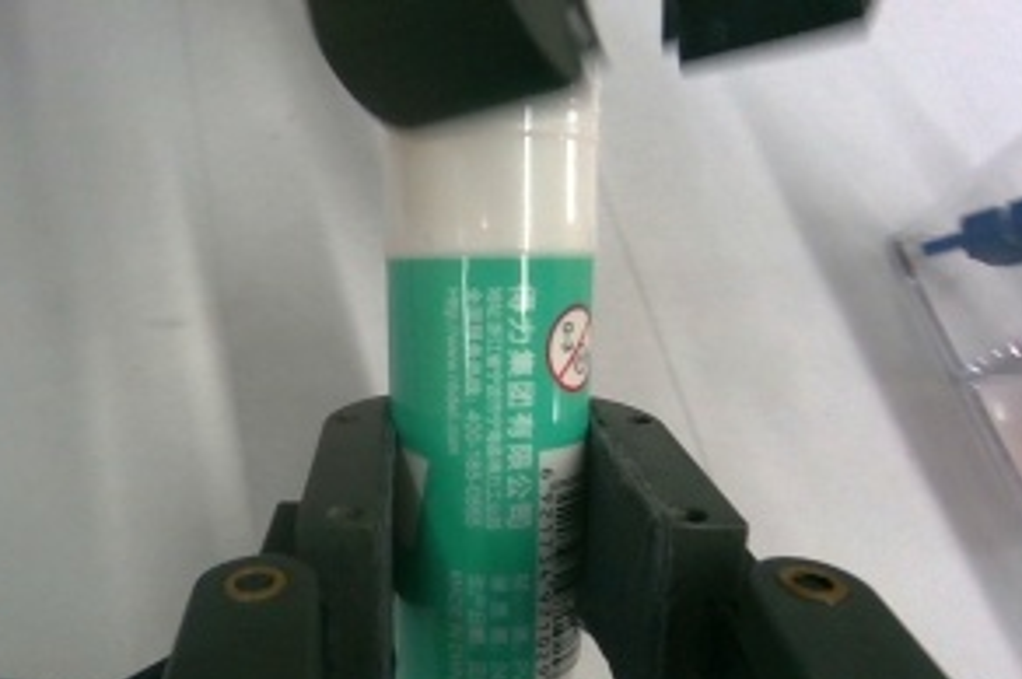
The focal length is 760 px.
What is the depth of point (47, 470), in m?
0.13
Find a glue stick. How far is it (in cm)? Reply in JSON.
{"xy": [495, 169], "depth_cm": 7.6}
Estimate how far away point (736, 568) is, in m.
0.07
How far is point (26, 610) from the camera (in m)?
0.12
